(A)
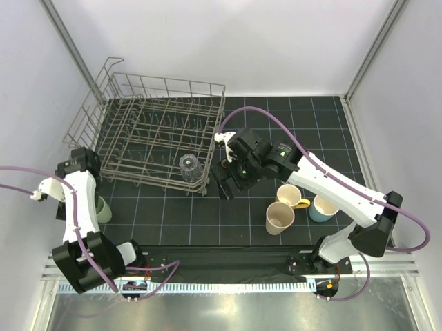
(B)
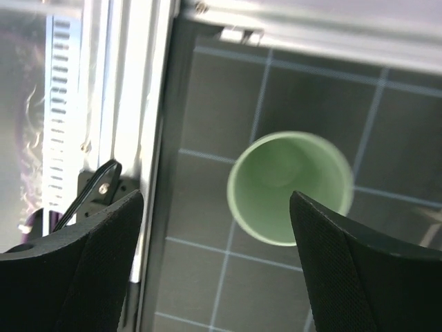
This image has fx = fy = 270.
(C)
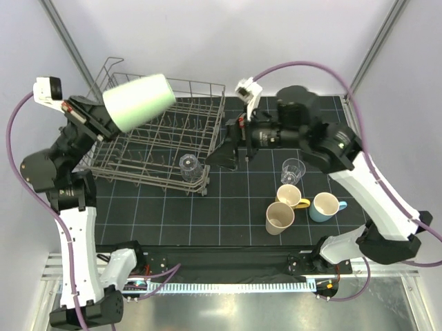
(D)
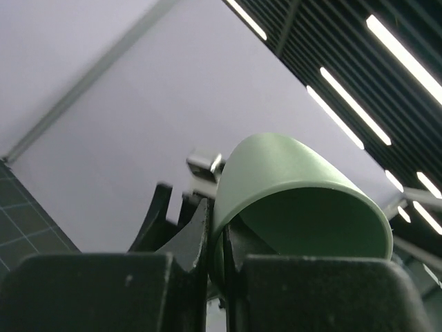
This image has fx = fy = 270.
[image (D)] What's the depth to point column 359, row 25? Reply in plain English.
Somewhere near 2210 mm.
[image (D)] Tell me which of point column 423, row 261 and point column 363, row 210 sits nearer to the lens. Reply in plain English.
That's point column 363, row 210.
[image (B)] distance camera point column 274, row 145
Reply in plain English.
279 mm or so.
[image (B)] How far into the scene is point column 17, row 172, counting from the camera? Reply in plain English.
Depth: 317 mm.
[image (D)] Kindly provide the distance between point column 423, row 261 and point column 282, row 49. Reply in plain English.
Around 4069 mm.
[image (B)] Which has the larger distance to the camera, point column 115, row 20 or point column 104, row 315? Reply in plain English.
Point column 115, row 20, I'd say.
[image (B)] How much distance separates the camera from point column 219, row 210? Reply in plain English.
Roughly 300 mm from the viewpoint.
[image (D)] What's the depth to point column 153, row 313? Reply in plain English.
Looks like 30 mm.
